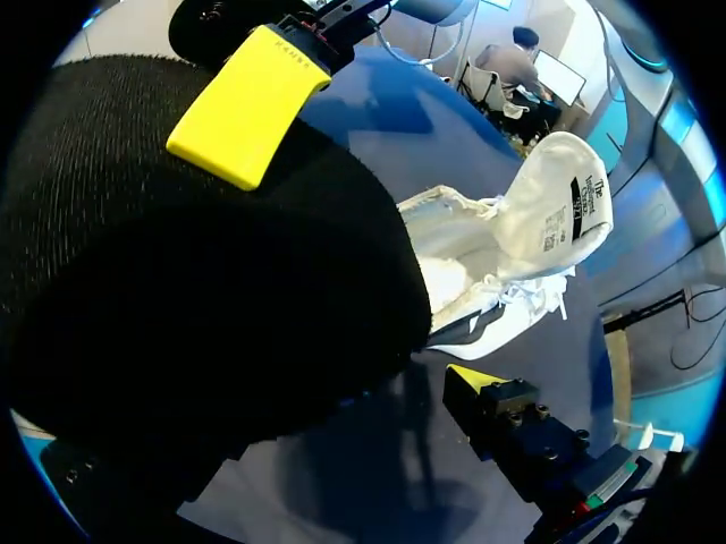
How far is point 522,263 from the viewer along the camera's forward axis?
105 mm

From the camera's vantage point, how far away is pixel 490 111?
1401 millimetres

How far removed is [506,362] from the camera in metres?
0.191

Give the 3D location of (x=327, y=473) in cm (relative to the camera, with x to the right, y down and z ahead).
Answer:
(-2.8, 16.1, 14.8)

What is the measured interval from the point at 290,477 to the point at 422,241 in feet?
0.732

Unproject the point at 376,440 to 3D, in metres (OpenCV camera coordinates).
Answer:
(0.012, 0.132, 0.163)

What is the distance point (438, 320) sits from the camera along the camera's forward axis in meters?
0.108

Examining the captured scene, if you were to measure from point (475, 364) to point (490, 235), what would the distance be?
0.116m

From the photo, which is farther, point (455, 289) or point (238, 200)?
point (455, 289)

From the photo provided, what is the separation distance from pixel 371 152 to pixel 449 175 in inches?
4.21

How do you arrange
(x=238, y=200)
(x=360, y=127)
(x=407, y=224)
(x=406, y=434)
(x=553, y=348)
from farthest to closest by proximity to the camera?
(x=360, y=127)
(x=553, y=348)
(x=406, y=434)
(x=407, y=224)
(x=238, y=200)

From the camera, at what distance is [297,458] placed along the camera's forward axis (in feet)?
0.498

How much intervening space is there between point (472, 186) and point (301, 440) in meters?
0.339

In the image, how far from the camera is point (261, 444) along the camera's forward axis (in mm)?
153

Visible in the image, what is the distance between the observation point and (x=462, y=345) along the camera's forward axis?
17.7 cm

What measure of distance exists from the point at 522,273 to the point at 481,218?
1.81 inches

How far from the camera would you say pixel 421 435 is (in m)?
0.165

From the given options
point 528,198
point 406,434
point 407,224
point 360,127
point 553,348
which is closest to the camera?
point 528,198

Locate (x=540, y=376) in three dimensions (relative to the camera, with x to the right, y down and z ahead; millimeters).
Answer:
(189, 104, 184)

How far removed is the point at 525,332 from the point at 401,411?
0.151m

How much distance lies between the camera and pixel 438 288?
194 mm

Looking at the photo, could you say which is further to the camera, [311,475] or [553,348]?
[553,348]
